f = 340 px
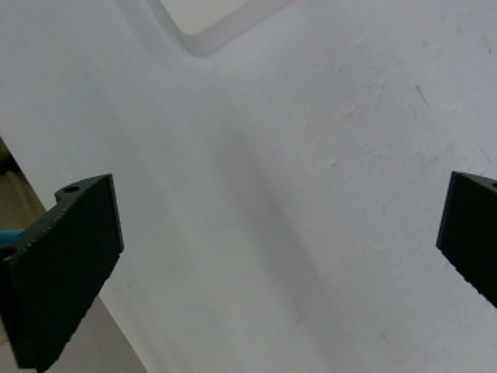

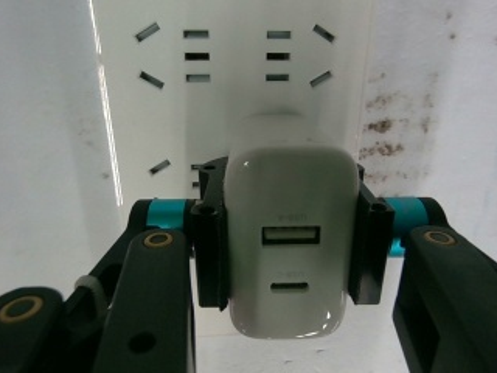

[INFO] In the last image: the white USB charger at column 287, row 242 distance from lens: 8.7 centimeters
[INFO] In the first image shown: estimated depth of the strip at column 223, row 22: 18.4 centimeters
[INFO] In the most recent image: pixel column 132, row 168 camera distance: 11.4 centimeters
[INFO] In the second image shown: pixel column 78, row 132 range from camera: 13.4 centimeters
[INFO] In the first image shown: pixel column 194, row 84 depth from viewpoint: 20.9 centimeters
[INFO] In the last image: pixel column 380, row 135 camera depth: 14.9 centimeters
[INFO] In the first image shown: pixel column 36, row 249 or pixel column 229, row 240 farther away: pixel column 229, row 240
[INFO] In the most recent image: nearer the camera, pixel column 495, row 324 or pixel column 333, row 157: pixel column 495, row 324
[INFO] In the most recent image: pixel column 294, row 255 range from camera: 8.8 centimeters
